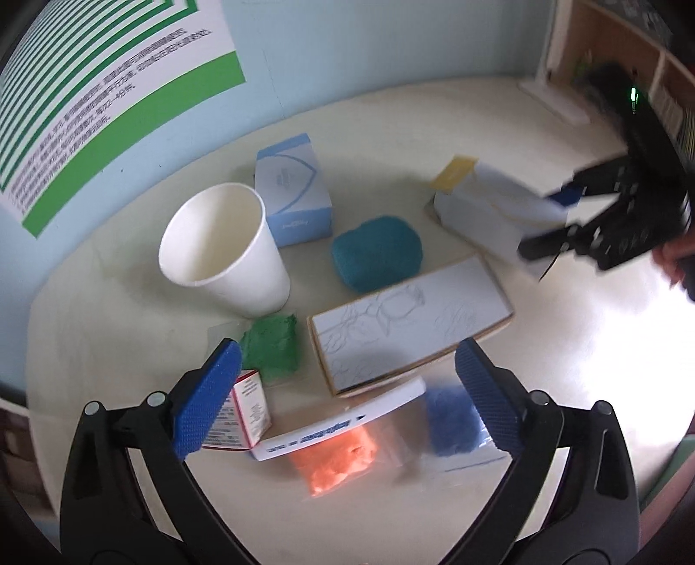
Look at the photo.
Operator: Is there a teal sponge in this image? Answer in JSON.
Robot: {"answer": true}
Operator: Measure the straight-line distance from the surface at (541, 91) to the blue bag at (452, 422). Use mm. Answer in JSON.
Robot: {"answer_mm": 571}
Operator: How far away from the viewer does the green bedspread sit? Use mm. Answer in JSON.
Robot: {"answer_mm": null}
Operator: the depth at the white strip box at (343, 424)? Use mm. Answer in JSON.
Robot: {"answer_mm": 127}
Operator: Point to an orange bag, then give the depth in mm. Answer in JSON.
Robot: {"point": [343, 461], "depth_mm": 125}
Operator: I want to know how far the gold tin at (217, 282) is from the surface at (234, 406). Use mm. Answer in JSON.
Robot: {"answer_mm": null}
